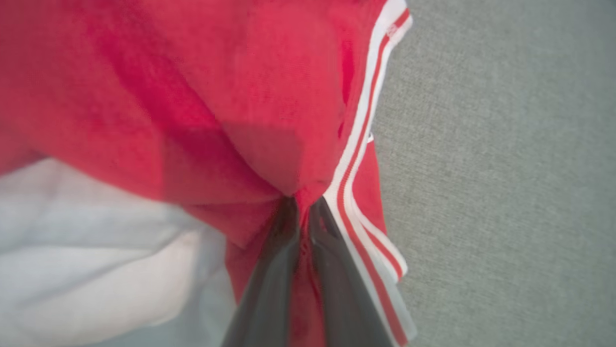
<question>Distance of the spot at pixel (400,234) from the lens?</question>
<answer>11.2 cm</answer>
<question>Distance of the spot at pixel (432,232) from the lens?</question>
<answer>11.5 cm</answer>
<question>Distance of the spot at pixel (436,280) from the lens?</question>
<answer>11.3 cm</answer>
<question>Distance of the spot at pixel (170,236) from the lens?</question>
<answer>10.2 cm</answer>
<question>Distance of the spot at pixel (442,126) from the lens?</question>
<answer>12.1 cm</answer>
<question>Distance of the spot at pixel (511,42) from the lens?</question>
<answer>13.9 cm</answer>
